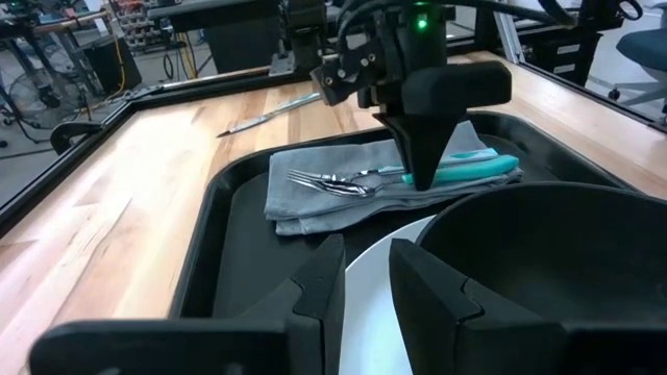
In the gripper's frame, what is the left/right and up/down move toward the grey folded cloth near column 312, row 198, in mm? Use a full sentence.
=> The sideways and vertical offset from the gripper's axis to the grey folded cloth near column 312, row 198 is 34 millimetres to the left and 60 millimetres down.
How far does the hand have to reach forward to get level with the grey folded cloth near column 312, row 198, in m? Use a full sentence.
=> The grey folded cloth near column 312, row 198 lies ahead of the gripper tips, along the gripper axis, by 0.201 metres.
